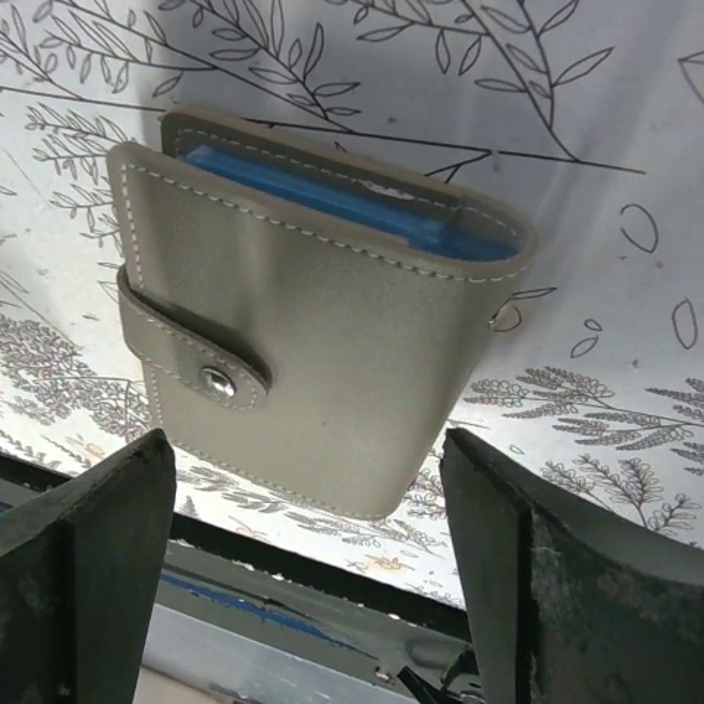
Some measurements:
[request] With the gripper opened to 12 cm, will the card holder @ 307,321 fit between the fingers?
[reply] yes
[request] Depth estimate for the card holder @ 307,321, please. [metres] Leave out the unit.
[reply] 0.128
